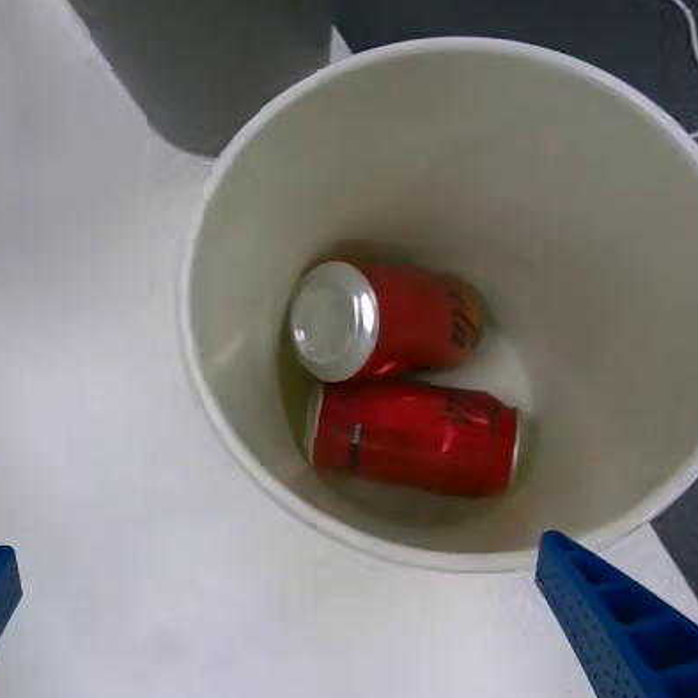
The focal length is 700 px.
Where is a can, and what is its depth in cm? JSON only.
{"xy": [333, 323], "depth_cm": 37.5}
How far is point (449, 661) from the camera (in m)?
0.43
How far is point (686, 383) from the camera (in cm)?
27.3
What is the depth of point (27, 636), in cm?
46.3
